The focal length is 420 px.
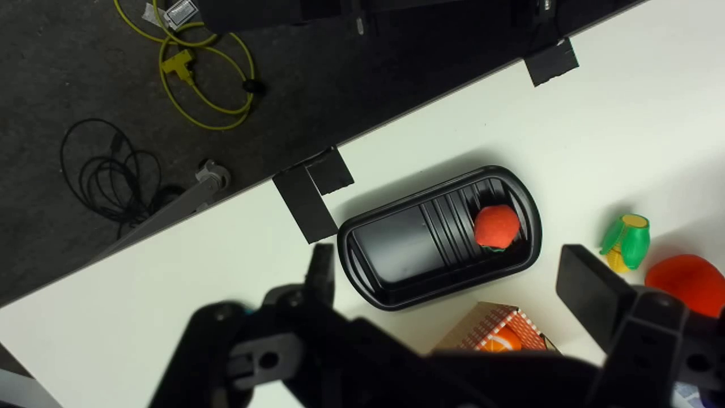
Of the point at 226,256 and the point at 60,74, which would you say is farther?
the point at 60,74

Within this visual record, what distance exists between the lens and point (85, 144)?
153.9 cm

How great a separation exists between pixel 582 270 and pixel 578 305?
0.013m

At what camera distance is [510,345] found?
1.665 ft

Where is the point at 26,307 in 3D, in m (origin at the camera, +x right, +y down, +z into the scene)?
(-0.581, 0.177, 0.718)

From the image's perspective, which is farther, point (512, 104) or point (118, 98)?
point (118, 98)

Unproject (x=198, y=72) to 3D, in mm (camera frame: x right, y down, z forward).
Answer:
(-545, -437, 1374)

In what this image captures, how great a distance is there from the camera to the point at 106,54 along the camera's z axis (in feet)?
4.563

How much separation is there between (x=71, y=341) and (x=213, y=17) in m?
0.621

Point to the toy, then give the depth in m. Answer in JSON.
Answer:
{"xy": [496, 228], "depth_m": 0.496}

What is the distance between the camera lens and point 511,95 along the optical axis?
47.9 centimetres

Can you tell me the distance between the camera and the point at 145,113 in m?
1.459

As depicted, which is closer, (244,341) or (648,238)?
(244,341)

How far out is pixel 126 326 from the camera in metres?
0.710

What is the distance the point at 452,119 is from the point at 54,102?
1.582 m

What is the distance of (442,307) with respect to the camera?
0.610 meters

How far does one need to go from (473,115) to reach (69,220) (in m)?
1.777

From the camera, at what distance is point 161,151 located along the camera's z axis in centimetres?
150.6
